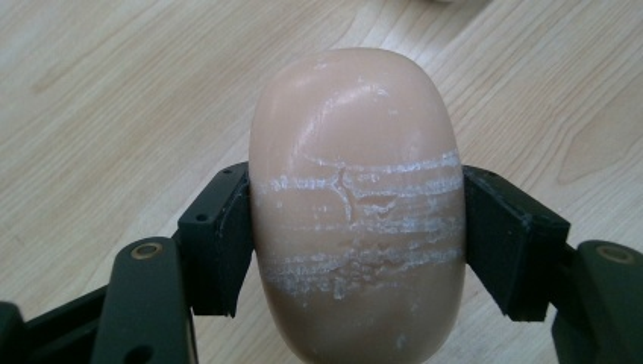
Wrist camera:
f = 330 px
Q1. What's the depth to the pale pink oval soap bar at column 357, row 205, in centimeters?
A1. 7.1 cm

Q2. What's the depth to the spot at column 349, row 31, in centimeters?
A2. 16.9 cm

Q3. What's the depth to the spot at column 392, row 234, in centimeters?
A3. 7.2 cm

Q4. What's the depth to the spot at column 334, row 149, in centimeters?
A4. 7.1 cm

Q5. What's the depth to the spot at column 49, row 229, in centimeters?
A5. 17.0 cm

